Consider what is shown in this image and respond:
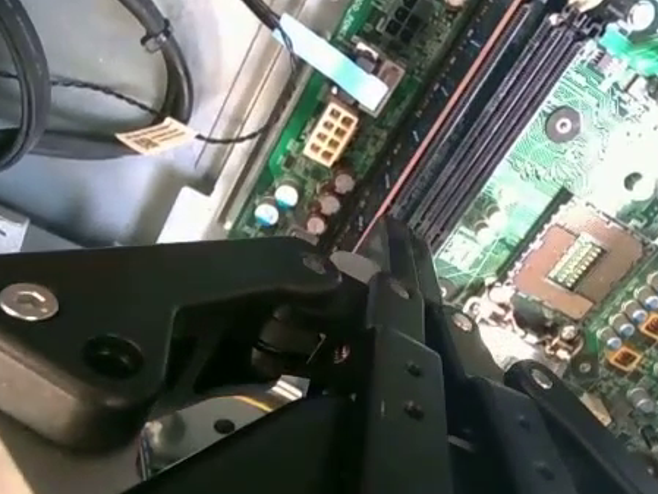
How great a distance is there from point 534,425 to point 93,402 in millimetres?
63

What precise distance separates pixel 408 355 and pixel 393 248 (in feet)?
0.167

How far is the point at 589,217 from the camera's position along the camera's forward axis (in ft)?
0.671

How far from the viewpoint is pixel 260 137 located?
0.675 feet

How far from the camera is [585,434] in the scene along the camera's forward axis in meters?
0.098

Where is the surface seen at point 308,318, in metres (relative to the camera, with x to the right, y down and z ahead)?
(-0.004, 0.013, 0.107)

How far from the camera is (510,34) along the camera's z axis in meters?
0.173

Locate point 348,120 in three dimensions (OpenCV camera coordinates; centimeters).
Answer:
(0.6, -4.0, 18.5)

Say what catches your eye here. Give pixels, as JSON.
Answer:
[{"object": "ram", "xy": [463, 109]}]

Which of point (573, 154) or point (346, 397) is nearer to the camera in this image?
point (346, 397)

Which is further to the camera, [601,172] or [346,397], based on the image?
[601,172]

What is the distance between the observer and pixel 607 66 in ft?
0.597

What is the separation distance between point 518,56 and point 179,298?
0.453 ft

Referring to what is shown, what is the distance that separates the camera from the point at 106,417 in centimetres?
6.6

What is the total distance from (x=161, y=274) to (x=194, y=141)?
133 millimetres

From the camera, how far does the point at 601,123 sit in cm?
19.0

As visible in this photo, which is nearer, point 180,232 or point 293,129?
point 293,129

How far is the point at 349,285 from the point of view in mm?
119
